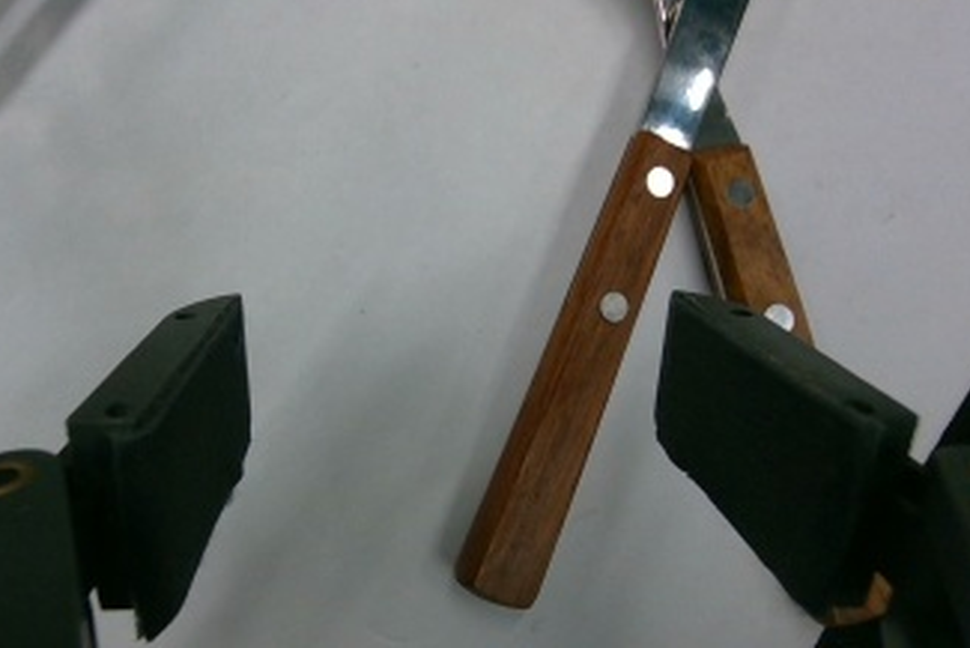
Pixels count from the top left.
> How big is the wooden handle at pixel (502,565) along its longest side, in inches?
3.9in
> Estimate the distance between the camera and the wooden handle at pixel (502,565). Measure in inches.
5.0in
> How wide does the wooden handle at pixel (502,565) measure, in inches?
0.6in
